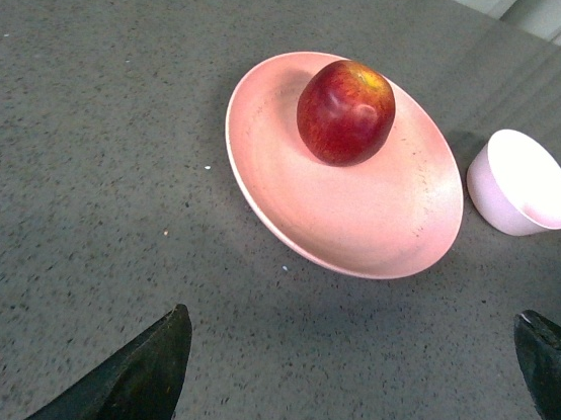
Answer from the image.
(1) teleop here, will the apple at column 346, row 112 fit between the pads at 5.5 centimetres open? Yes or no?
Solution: no
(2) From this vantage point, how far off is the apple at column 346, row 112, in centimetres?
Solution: 30.5 centimetres
